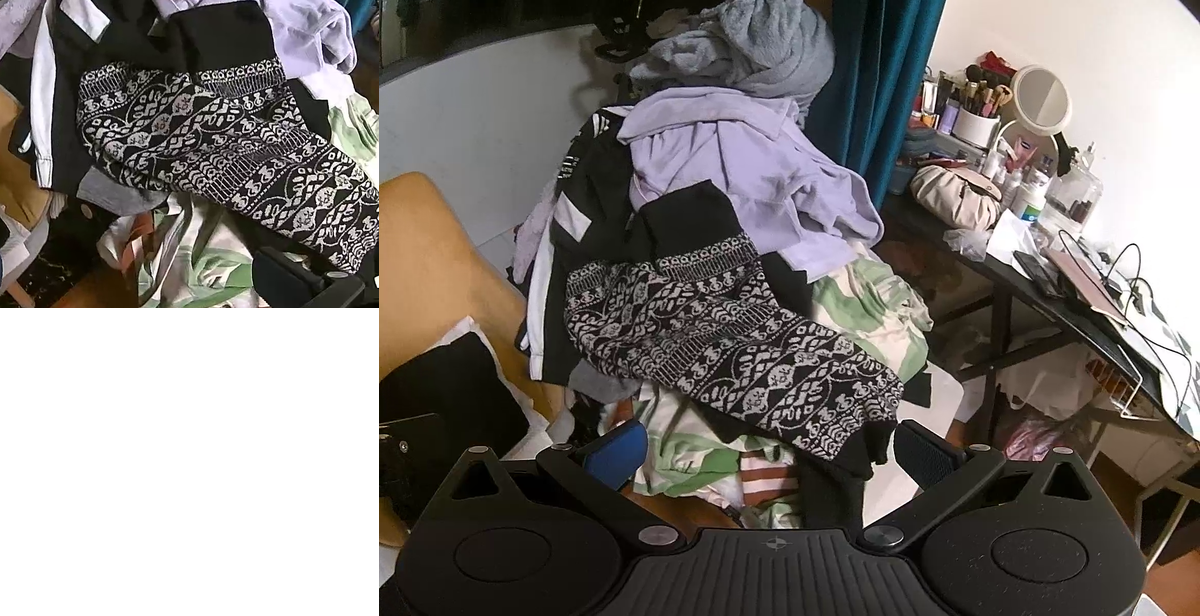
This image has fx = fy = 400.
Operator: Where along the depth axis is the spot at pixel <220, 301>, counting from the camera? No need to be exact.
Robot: It's roughly 51 cm from the lens.
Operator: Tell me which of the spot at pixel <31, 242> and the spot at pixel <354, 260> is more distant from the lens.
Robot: The spot at pixel <31, 242> is further.
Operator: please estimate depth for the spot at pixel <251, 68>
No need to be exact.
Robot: 53 cm, roughly.
